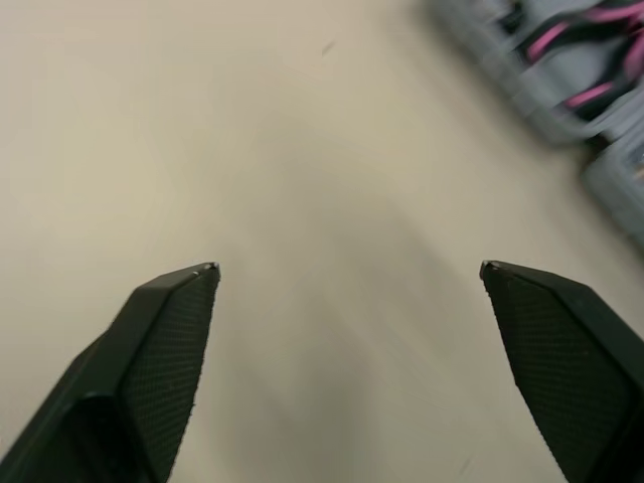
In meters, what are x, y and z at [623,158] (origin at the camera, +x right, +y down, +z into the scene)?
(0.146, -0.040, 0.189)

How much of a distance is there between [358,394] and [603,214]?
0.496 feet

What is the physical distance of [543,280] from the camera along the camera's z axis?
0.253ft

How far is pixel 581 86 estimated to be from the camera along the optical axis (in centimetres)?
20.0

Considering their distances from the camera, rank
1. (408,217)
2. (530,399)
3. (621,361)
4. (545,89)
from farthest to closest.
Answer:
(545,89)
(408,217)
(530,399)
(621,361)

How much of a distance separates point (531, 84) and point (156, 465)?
8.40 inches

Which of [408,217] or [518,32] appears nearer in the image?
[408,217]

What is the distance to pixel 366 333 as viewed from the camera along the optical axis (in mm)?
141

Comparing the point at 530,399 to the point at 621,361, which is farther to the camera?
the point at 530,399

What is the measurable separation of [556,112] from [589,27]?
0.058 m

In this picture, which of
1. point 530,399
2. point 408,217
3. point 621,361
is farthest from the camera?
point 408,217

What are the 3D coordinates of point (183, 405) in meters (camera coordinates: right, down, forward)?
(-0.027, 0.032, 0.078)

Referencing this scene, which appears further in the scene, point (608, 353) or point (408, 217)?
point (408, 217)

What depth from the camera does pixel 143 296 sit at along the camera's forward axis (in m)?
0.072

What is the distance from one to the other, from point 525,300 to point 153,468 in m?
0.076

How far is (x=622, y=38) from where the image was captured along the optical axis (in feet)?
0.684

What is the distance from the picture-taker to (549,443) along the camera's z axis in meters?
0.073

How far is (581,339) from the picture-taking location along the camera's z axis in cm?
6.4

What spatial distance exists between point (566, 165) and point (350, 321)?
13.9 centimetres

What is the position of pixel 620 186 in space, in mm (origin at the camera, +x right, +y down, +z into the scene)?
(140, -26, 183)

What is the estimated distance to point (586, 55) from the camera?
204 millimetres

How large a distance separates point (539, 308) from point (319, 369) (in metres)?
0.077

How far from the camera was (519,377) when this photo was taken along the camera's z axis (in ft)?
0.278
